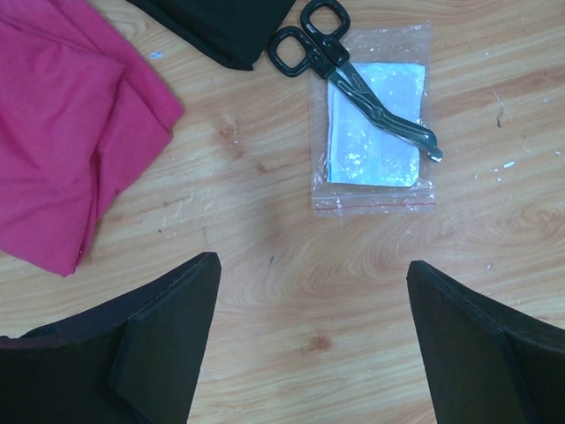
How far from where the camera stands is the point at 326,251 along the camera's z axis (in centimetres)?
28.7

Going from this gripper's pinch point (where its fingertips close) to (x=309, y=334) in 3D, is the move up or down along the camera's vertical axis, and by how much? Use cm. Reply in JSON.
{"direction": "down", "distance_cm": 7.5}

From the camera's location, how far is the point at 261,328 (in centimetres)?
29.5

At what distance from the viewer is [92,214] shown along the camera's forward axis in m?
0.280

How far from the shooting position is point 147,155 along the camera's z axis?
281 mm

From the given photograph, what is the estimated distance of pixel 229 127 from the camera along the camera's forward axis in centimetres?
28.5

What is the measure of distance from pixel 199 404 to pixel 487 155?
0.965 ft

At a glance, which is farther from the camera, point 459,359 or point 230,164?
point 230,164

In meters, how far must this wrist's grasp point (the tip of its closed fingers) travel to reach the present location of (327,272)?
0.144

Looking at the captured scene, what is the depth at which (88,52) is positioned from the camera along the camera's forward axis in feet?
0.880

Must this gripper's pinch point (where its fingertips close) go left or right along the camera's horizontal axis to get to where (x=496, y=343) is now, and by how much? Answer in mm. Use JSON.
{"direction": "right", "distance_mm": 31}

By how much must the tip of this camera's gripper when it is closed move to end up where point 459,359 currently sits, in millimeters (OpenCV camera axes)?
(32, 17, -58)

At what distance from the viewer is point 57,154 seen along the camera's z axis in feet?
0.877

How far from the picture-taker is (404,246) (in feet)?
0.928

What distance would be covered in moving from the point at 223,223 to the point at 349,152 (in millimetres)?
107

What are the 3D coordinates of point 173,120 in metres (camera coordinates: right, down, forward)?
(-0.077, -0.065, 0.281)

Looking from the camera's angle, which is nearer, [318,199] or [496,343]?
[496,343]

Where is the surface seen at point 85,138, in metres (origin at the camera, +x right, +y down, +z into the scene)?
(-0.130, -0.049, 0.263)

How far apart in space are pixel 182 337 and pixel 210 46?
22.1 cm

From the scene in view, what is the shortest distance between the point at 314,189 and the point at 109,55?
0.173 metres

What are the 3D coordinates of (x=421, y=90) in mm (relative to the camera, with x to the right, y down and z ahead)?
(101, -88, 269)

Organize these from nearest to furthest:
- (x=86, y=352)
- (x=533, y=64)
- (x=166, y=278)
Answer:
(x=86, y=352) < (x=166, y=278) < (x=533, y=64)

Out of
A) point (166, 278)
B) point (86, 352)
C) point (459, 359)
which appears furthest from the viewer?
point (166, 278)

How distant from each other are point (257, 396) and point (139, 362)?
0.242 m

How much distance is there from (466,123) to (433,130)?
25mm

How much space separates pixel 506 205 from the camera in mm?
275

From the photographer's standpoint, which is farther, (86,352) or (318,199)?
(318,199)
